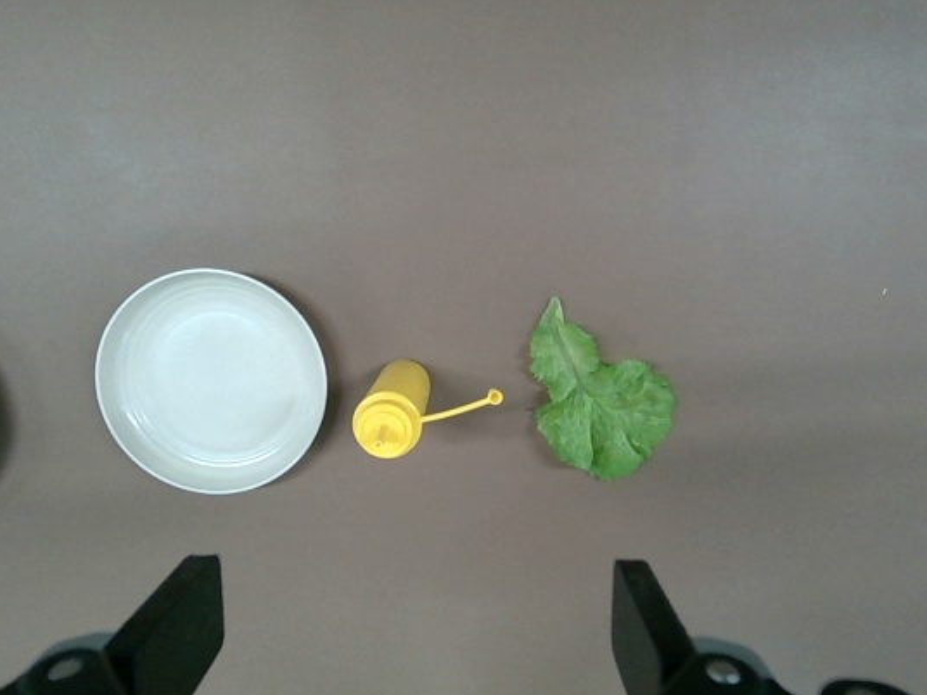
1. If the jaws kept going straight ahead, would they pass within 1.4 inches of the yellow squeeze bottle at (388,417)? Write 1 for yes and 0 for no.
0
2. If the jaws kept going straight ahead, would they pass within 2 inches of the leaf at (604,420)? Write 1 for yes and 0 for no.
0
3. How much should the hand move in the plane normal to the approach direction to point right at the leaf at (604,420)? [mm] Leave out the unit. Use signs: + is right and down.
[135, 67]
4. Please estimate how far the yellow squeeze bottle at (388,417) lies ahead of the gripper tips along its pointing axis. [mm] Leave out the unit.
286
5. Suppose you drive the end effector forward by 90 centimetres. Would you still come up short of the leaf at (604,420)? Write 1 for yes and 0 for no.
0
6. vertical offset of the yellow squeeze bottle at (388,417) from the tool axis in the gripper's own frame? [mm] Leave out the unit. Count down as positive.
30
